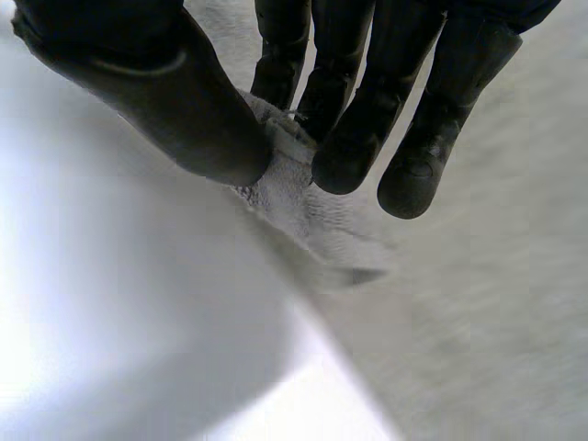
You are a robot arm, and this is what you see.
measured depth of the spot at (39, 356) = 39cm.
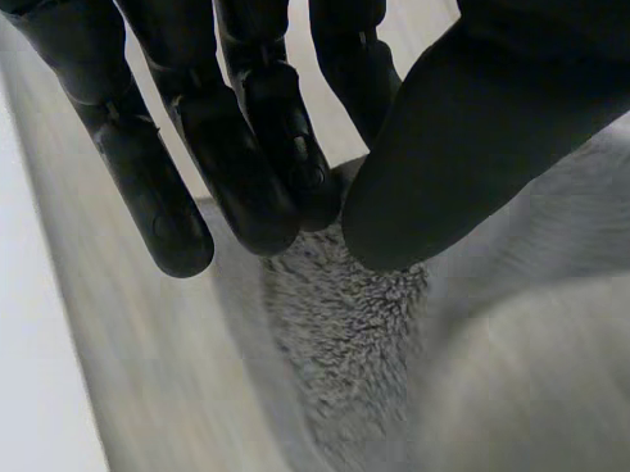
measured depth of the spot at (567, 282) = 59cm.
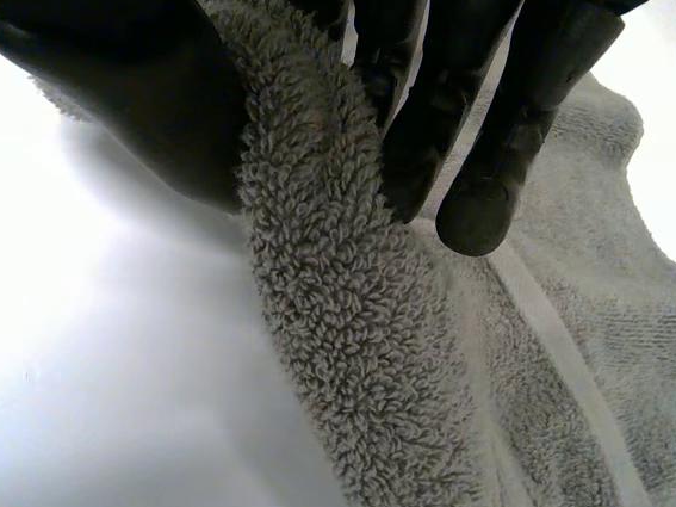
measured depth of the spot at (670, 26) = 63cm.
